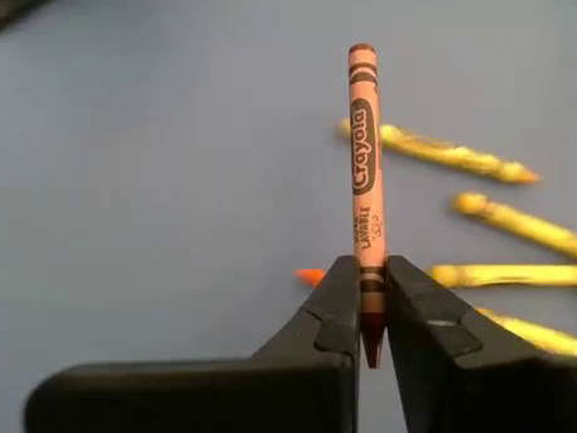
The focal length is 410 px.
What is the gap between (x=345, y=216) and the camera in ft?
0.507

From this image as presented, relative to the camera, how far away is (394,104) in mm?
178

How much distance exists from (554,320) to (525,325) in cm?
1.8

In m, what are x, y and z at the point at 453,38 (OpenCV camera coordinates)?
(0.084, -0.091, 0.200)

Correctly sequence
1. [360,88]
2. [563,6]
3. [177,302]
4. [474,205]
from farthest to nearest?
[563,6]
[474,205]
[177,302]
[360,88]

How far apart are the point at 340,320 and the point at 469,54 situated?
0.182 metres

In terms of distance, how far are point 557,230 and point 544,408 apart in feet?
0.509

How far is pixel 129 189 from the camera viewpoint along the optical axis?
0.473ft

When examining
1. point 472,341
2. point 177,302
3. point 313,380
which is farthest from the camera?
point 177,302

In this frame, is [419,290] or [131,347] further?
[131,347]

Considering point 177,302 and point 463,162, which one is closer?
point 177,302

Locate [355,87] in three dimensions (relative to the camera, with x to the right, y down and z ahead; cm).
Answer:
(1.8, -3.5, 11.1)

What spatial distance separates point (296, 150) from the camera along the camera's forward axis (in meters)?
0.161

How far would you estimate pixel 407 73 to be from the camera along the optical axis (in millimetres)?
186

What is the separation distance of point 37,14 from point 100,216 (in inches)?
3.39

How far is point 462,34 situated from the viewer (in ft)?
0.665

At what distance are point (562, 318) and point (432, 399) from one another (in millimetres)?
125

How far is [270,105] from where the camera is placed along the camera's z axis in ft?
0.546

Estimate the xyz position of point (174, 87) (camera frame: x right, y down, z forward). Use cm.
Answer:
(-4.3, -4.9, 16.1)

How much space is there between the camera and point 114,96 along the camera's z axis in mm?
156

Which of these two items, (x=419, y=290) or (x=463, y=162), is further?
(x=463, y=162)

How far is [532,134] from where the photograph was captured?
187mm

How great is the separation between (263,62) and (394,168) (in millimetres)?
71
